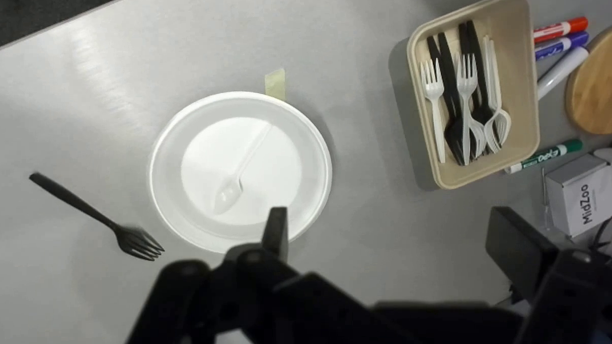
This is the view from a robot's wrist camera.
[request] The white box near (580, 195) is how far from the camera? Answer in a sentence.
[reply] The white box near (580, 195) appears at a camera distance of 551 mm.
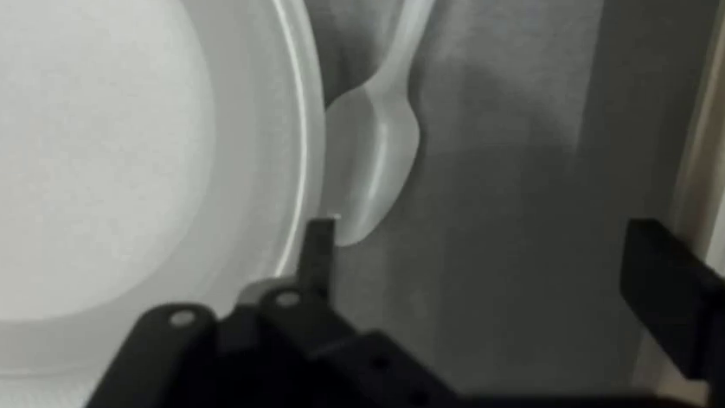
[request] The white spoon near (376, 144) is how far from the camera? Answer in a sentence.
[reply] The white spoon near (376, 144) appears at a camera distance of 194 mm.
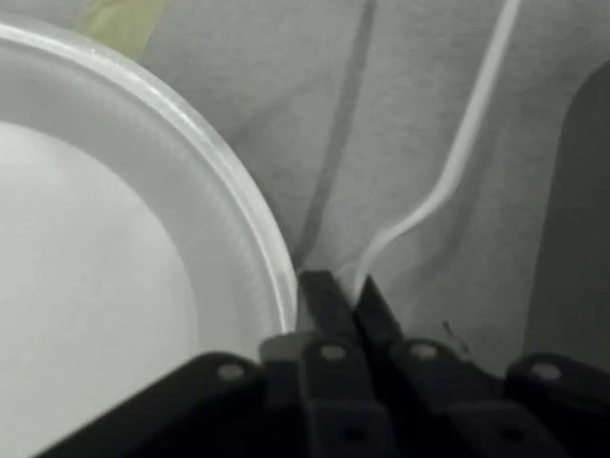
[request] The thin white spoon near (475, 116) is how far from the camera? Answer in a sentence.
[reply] The thin white spoon near (475, 116) appears at a camera distance of 244 mm.
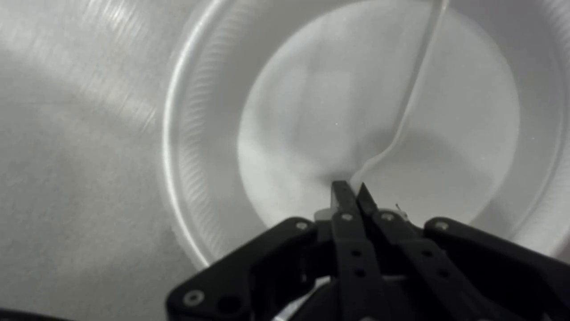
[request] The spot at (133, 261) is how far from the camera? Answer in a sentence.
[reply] The spot at (133, 261) appears at a camera distance of 202 mm.
